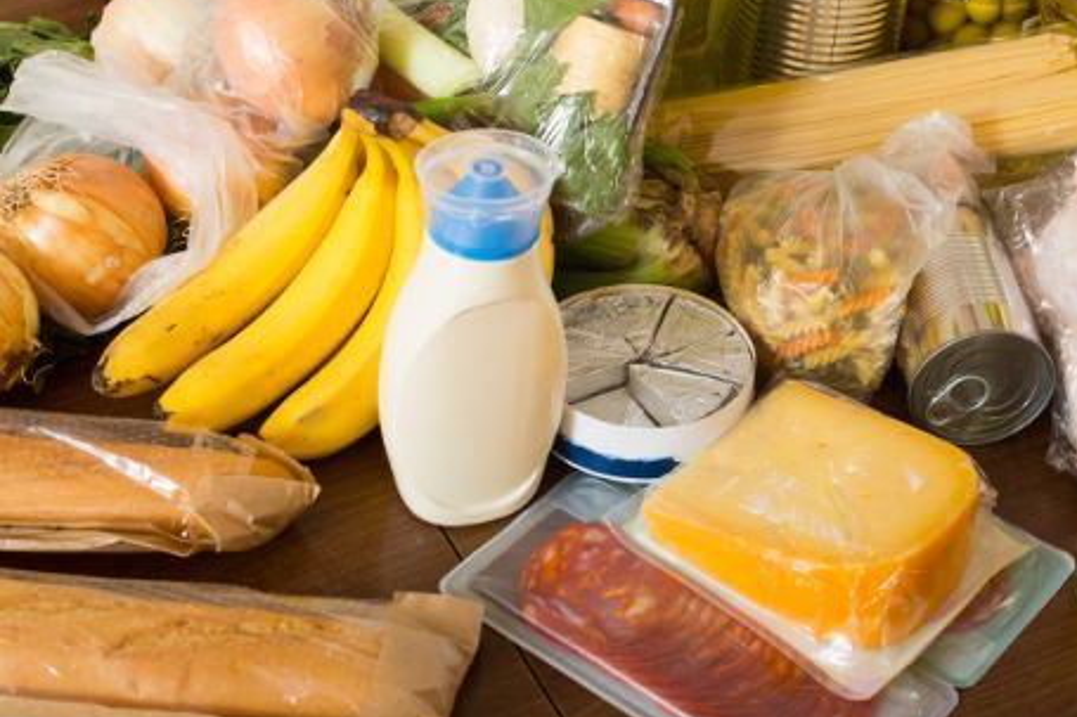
- Compute the depth of the white plastic bottle with blue cap near <474, 334> in camera coordinates. Measure in m. Round it.
- 1.3 meters
- Compute the depth of the plastic bag of vegetables near <531, 36> in camera coordinates. Measure in m. Round it.
- 1.5 meters
- Compute the depth of the bunch of bananas in camera coordinates. Measure in m. Round it.
- 1.4 meters
- Does the white plastic bottle with blue cap near <474, 334> stretch wider than 0.2 meters? True or false?
- False
- Compute the real length of the white plastic bottle with blue cap near <474, 334>. Measure in m. Round it.
- 0.2 meters
